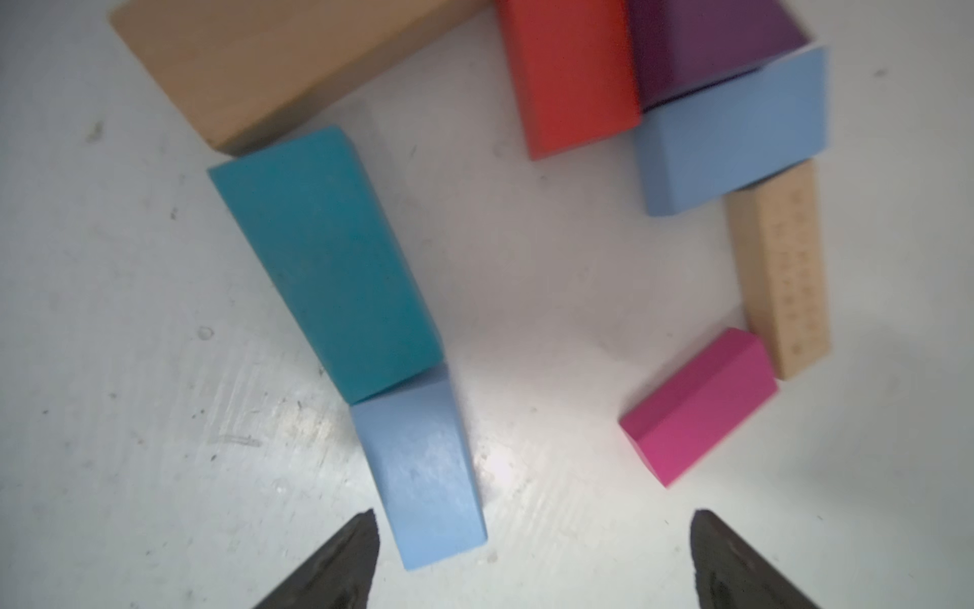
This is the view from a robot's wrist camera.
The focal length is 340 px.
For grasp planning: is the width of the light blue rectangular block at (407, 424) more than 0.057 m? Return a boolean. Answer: false
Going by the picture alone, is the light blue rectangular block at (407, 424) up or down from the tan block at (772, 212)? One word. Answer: down
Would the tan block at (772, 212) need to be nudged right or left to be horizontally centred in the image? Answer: left
